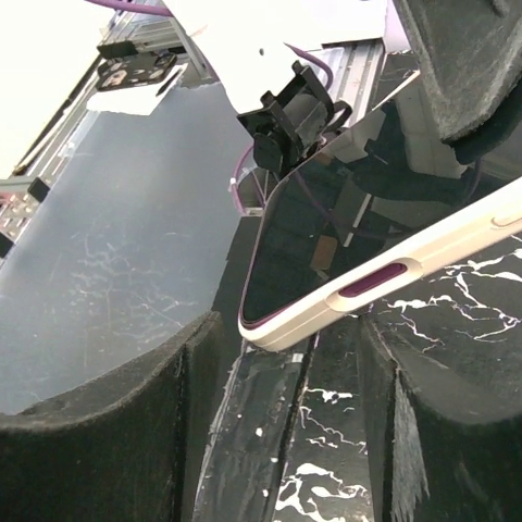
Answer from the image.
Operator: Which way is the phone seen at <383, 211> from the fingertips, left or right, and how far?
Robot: Right: 2.6 cm.
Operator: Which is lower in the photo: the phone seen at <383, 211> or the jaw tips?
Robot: The jaw tips.
